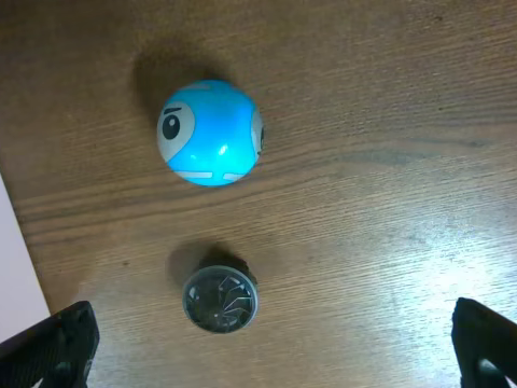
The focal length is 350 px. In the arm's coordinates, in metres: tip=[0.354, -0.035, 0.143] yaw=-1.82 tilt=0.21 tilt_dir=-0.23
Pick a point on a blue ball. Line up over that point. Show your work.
Blue ball: at (209, 120)
Going straight down, the gripper lands at: (267, 193)
Gap right in the image: about -0.030 m
Gap up in the image: about 0.051 m
Image right, in the arm's axes = (cos(yaw), sin(yaw)) = (cos(-1.82), sin(-1.82)) = (-0.247, -0.969)
Image up, in the arm's axes = (-sin(yaw), cos(yaw)) = (0.969, -0.247)
Move = gap right * image right + gap up * image up = -0.030 * (-0.247, -0.969) + 0.051 * (0.969, -0.247) = (0.057, 0.016) m
Target = tip + move = (0.354, -0.035) + (0.057, 0.016) = (0.411, -0.019) m
Distance to move = sqrt(0.057^2 + 0.016^2) = 0.059 m
Lined up already (within 0.02 m)? 0.059 >= 0.02, so no
